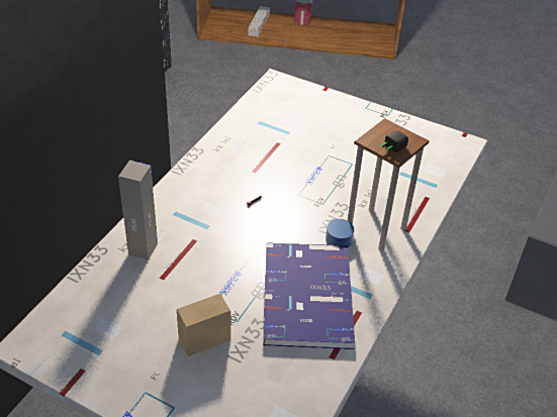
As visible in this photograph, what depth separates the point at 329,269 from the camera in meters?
1.46

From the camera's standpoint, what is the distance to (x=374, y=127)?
1.44 meters

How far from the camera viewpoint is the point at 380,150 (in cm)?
139.1

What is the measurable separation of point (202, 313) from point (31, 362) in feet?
0.98

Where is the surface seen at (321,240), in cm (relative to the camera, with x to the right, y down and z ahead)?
(8.4, 6.3, 153.8)

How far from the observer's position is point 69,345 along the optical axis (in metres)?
1.33

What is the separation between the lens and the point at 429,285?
246.8cm

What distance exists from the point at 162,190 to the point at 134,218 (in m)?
0.22

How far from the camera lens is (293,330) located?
135.7cm

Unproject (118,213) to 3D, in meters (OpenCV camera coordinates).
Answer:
(-0.452, 0.015, 2.214)

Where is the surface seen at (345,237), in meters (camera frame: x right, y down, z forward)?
(0.126, 0.055, 1.502)

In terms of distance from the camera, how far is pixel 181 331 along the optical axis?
1315 millimetres

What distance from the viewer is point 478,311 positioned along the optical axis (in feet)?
7.88

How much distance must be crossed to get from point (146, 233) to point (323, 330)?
0.37 meters

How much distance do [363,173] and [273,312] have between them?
440 millimetres

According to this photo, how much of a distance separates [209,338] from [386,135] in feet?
1.52

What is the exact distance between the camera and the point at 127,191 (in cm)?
136.7
